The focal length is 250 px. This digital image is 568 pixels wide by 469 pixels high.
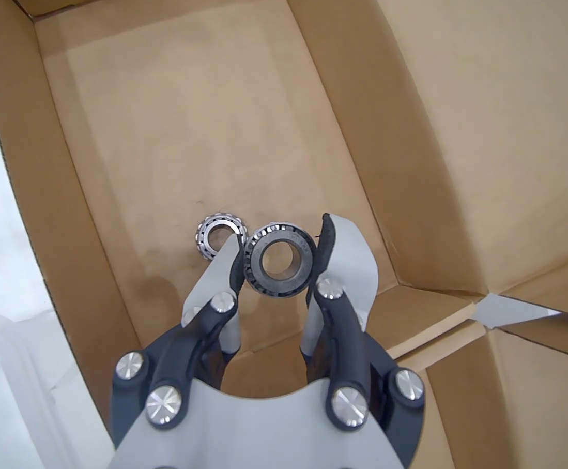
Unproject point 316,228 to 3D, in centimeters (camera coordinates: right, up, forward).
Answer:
(2.3, 0.5, 18.9)

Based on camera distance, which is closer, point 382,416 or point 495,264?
point 382,416

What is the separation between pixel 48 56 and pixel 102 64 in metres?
0.04

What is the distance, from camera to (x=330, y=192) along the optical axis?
0.631 feet

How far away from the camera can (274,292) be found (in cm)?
12.1

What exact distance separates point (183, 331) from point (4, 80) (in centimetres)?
17.3

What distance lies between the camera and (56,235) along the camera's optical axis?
121mm

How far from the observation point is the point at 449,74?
5.46 inches

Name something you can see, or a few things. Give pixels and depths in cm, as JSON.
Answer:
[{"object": "dark grey bearing", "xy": [281, 285], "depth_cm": 12.1}, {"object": "silvery bearing", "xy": [203, 231], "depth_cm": 16.4}]

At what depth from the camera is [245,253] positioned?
0.12 meters

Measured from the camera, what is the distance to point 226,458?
0.05 meters

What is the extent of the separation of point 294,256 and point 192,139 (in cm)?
11.9

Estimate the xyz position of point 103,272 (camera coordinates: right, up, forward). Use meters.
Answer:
(-0.119, -0.025, 0.152)

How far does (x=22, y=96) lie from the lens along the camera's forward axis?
12.5 cm

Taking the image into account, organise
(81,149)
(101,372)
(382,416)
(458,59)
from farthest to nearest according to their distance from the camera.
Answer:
(81,149) → (458,59) → (101,372) → (382,416)

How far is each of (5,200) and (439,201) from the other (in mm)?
291

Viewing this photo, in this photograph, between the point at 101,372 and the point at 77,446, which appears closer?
the point at 101,372

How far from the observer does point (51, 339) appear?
15.4 cm
